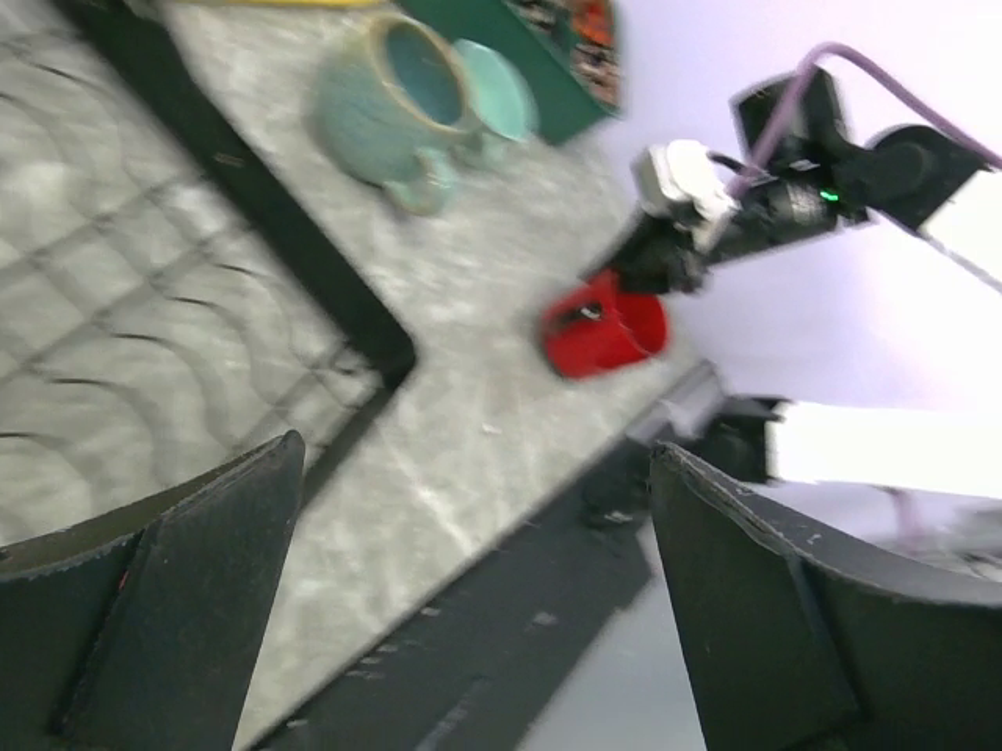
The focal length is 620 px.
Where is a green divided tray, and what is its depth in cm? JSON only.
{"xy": [569, 105], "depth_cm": 65.0}
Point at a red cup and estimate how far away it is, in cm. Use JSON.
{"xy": [600, 329], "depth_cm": 51.1}
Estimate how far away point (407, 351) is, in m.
0.373
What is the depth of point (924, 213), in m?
0.411
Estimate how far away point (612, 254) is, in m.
0.520
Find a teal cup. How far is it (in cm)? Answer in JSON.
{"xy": [395, 113], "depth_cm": 40.8}
